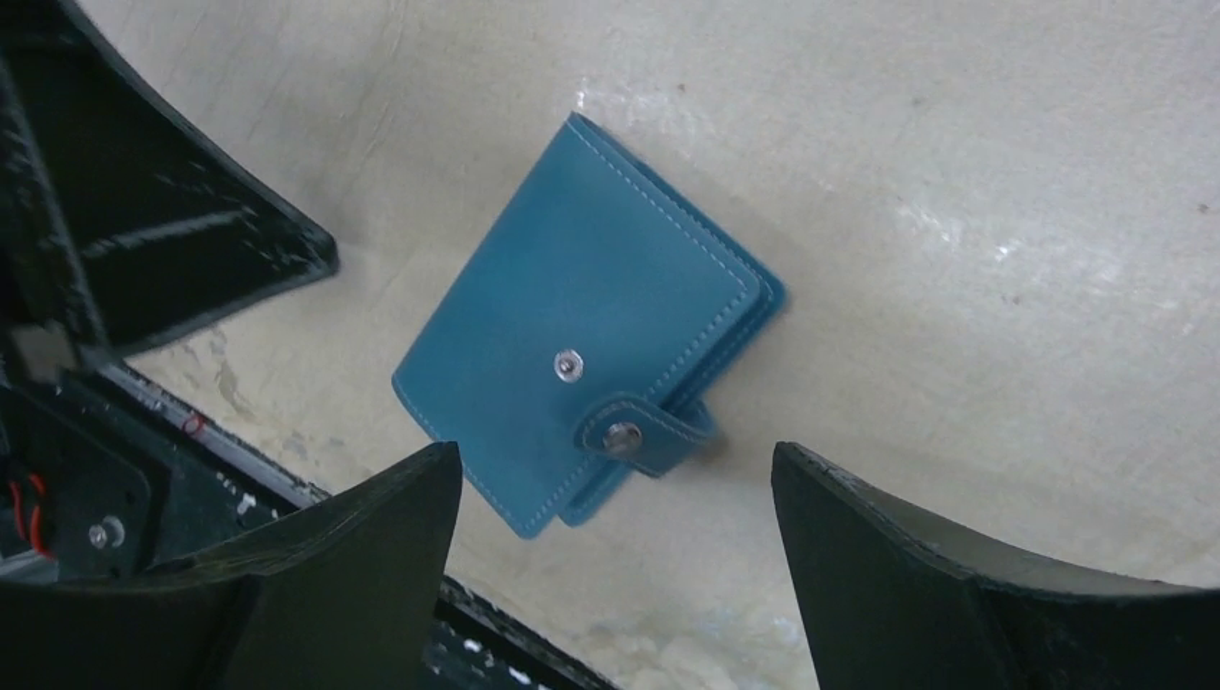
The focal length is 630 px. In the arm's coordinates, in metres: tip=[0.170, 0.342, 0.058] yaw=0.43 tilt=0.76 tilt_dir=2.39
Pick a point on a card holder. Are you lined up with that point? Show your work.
Card holder: pixel (612, 301)
Going straight down, the gripper lands at: (626, 454)
Gap right in the image ≈ -0.009 m
Gap up in the image ≈ 0.037 m
Image right, in the arm's axes = (cos(yaw), sin(yaw)) = (cos(0.43), sin(0.43)) = (0.909, 0.417)
Image up, in the arm's axes = (-sin(yaw), cos(yaw)) = (-0.417, 0.909)
Move = gap right × image right + gap up × image up = -0.009 × (0.909, 0.417) + 0.037 × (-0.417, 0.909) = (-0.024, 0.030) m
Goal = tip + move = (0.170, 0.342) + (-0.024, 0.030) = (0.146, 0.372) m
Distance to move = √((-0.024)² + 0.030²) = 0.038 m
Lined up (within 0.02 m)? 0.038 ≥ 0.02, so no
